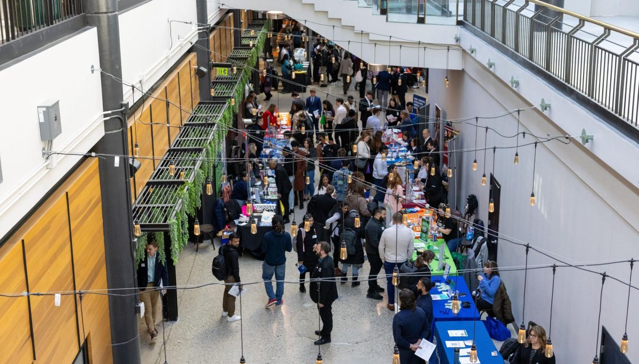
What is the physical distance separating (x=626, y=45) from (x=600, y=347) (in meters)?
4.80

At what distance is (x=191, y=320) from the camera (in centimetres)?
1153

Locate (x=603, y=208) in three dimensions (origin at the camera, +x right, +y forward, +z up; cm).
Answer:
(315, 825, -30)

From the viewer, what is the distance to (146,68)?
33.2 ft

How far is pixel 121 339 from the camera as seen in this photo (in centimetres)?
911

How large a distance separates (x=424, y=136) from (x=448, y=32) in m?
2.66

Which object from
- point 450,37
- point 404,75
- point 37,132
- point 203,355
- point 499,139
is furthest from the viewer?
point 404,75

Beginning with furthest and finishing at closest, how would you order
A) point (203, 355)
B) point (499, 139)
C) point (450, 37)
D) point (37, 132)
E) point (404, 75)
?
1. point (404, 75)
2. point (450, 37)
3. point (499, 139)
4. point (203, 355)
5. point (37, 132)

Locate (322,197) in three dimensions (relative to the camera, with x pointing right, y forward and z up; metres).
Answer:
(0.06, 13.50, -0.29)

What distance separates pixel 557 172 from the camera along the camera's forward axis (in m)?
9.87

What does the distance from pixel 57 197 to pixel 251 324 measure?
4.85 m

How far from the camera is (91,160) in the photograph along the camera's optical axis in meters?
8.23

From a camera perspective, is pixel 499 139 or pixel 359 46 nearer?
pixel 499 139

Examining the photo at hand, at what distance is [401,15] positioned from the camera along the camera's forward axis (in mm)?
15461

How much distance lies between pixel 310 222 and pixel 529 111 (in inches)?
143

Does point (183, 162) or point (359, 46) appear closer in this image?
point (183, 162)

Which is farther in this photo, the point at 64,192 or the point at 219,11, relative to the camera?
the point at 219,11

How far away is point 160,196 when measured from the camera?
9.98 meters

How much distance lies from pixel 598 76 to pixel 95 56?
550cm

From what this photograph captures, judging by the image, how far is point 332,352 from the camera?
1063cm

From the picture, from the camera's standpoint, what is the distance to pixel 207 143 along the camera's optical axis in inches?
458

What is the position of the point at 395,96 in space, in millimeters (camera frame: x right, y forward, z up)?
(2534, 24688, 2843)

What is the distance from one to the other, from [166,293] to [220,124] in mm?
3091
